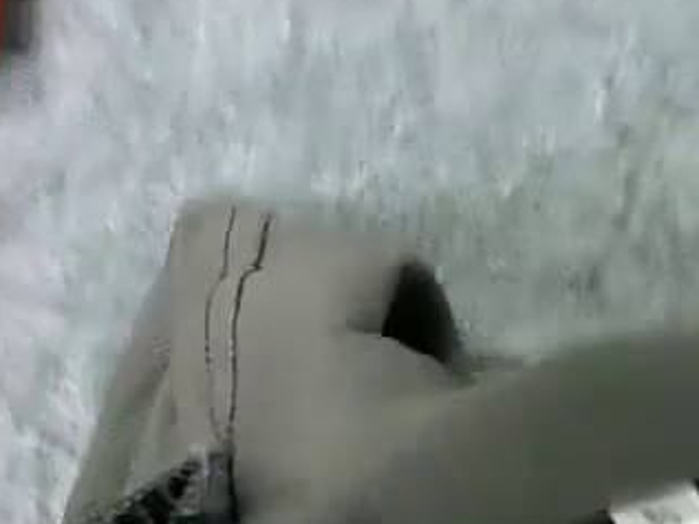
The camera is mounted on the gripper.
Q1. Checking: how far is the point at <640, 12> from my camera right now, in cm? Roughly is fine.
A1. around 20 centimeters

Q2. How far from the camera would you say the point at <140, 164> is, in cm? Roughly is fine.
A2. around 19 centimeters

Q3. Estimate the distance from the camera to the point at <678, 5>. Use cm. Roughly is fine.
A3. around 20 centimeters

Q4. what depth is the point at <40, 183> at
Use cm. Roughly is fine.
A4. around 19 centimeters

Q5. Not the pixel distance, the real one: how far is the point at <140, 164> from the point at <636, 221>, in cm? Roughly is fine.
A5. around 9 centimeters

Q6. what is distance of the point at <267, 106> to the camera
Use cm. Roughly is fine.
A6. around 19 centimeters

